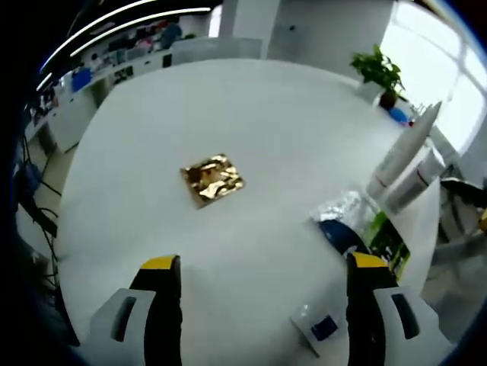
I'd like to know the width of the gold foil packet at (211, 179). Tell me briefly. The true width of the gold foil packet at (211, 179) is 6.2 centimetres.
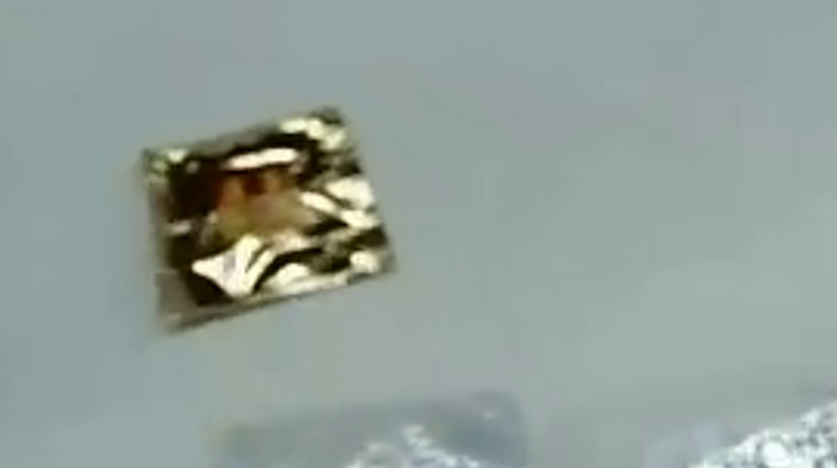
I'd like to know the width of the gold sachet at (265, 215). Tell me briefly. The true width of the gold sachet at (265, 215) is 6.4 centimetres.
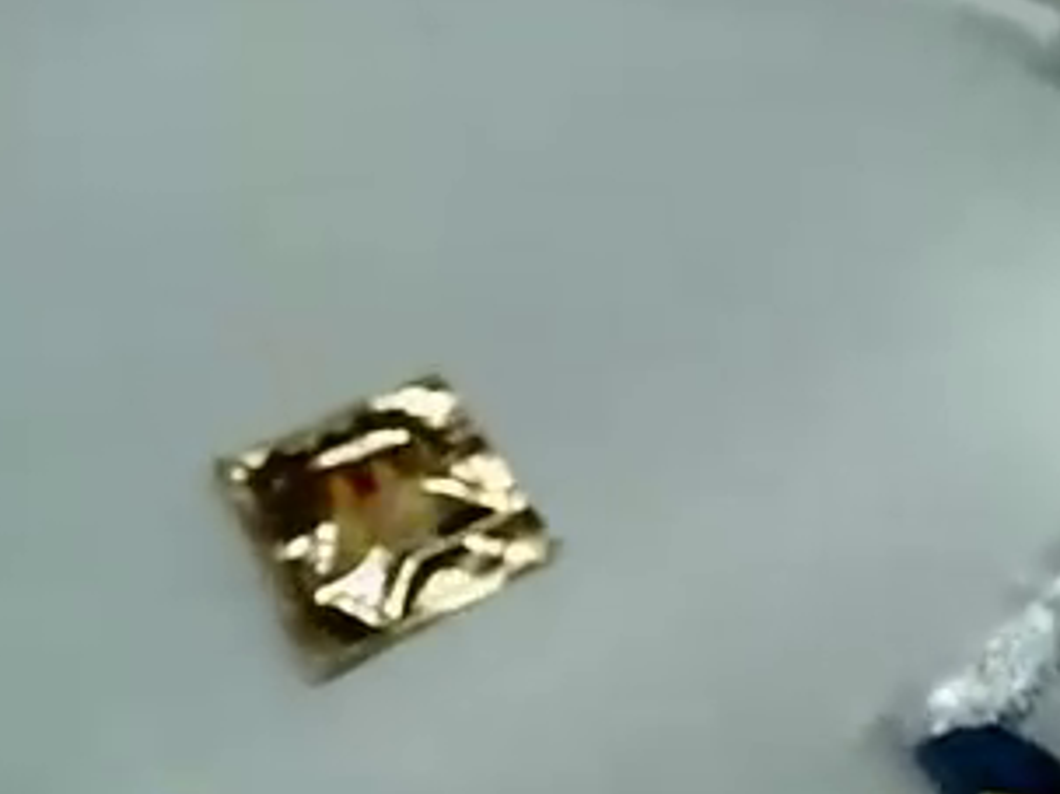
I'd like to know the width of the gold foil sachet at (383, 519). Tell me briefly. The true width of the gold foil sachet at (383, 519) is 6.1 centimetres.
